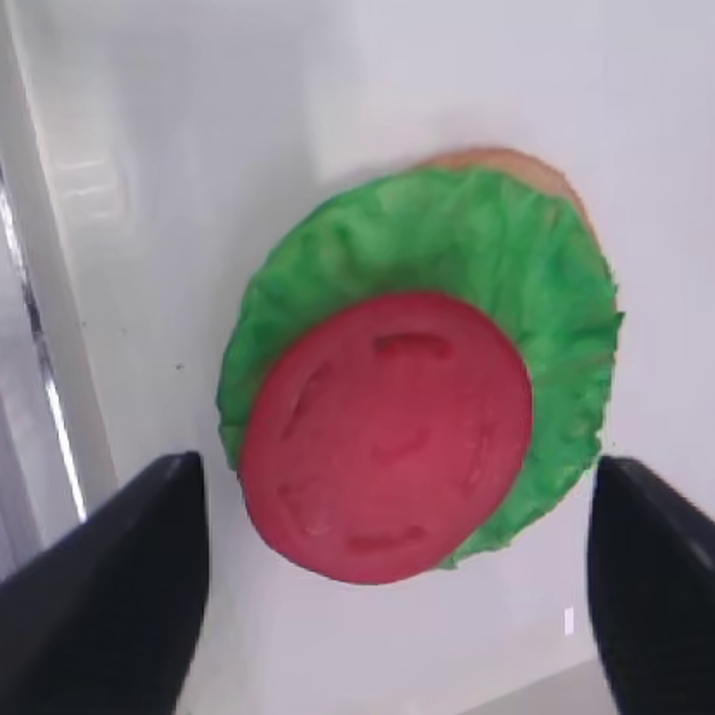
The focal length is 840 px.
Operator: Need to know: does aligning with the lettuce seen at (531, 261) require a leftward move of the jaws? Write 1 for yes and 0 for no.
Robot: 0
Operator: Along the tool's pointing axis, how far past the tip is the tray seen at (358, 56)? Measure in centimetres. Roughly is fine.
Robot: 13 centimetres
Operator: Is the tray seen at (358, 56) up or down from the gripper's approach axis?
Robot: up
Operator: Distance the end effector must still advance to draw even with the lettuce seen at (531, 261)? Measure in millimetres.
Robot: 120 millimetres
